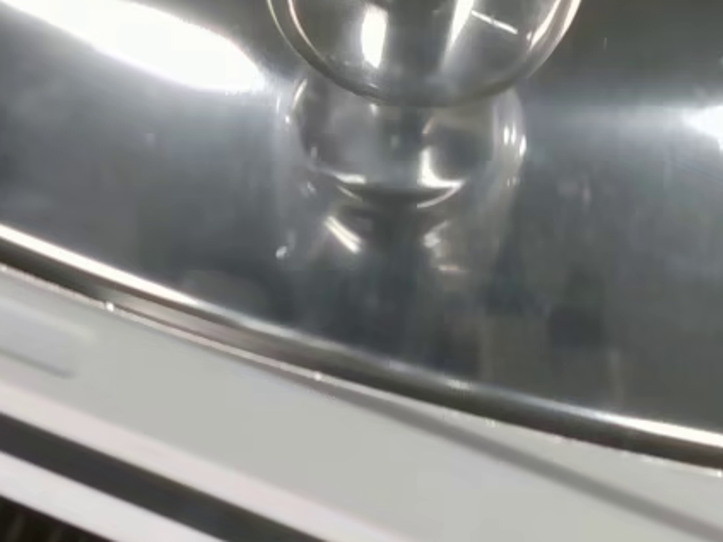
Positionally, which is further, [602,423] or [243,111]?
[243,111]

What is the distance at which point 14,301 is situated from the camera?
0.616ft

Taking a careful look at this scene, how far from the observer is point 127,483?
6.94 inches

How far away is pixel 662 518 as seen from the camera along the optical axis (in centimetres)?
17.6

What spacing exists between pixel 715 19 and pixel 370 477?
10.3cm

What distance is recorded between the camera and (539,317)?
16.8cm

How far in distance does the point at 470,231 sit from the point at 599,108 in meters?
0.03

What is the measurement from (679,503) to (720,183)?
5.4cm

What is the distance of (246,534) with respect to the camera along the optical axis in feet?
0.57

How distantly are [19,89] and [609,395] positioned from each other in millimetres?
122

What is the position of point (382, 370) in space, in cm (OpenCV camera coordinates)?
(0.3, 1.6, 16.7)

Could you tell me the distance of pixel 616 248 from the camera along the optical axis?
0.568ft

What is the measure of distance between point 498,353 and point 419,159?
38 mm

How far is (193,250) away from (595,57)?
8.0 cm

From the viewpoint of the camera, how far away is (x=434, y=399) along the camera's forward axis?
0.16 m

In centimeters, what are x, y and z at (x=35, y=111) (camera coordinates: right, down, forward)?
(-6.2, -3.0, 19.6)

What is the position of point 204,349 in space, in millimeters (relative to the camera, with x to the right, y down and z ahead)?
(-28, 14, 185)

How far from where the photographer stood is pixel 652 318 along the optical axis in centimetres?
16.8

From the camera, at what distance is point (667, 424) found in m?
0.16
